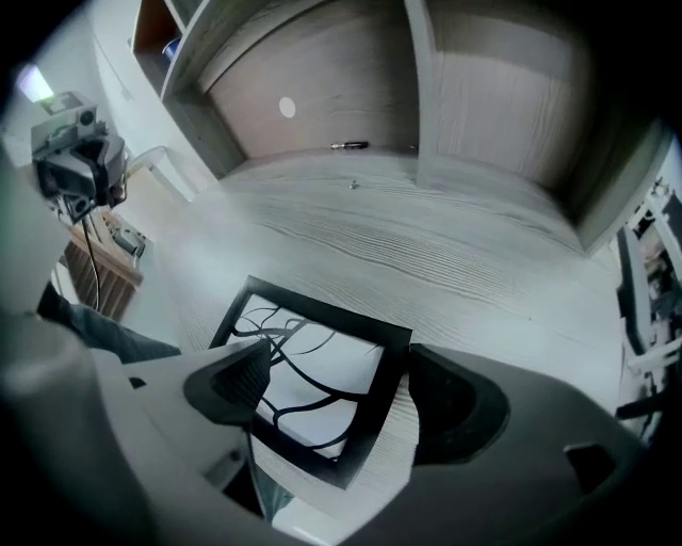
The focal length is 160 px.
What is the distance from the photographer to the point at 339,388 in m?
0.09

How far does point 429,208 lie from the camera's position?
0.16 m

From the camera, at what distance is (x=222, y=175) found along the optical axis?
447 millimetres

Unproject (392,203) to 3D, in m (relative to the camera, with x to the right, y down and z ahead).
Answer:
(0.063, -0.078, 0.177)

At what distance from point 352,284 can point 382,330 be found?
46 mm

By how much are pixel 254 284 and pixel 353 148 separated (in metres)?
0.32

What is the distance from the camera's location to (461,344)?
0.299ft

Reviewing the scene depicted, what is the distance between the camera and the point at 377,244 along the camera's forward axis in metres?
0.15

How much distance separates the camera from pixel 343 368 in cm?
9.9

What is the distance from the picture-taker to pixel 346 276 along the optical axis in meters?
0.14

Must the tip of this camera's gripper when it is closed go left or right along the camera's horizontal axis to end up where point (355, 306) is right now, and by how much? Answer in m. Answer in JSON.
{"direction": "right", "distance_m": 0.020}

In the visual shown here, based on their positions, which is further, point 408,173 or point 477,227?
point 408,173

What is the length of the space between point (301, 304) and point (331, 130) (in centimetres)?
36.5

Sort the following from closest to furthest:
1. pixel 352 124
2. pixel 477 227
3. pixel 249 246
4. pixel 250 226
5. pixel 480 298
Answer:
pixel 480 298, pixel 477 227, pixel 249 246, pixel 250 226, pixel 352 124

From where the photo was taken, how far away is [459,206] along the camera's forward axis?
0.15 meters

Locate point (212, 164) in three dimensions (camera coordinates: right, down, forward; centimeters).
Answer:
(-43.0, -35.3, 40.1)

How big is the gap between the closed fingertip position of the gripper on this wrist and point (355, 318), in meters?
0.03

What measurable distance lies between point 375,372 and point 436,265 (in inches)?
3.91

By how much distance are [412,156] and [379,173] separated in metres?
0.08

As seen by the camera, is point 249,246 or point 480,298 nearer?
point 480,298

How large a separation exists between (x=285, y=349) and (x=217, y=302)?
4.51 inches

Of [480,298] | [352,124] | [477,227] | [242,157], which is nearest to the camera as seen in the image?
[480,298]

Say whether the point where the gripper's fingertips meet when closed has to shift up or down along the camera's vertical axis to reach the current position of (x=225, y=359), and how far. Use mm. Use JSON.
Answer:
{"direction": "up", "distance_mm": 19}

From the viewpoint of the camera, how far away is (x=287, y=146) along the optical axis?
37.3cm

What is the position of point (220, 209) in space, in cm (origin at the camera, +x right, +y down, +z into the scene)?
(-27.0, -13.4, 30.2)

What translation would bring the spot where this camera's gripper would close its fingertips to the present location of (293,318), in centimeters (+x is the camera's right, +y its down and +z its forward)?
(-3.1, -1.2, 2.0)
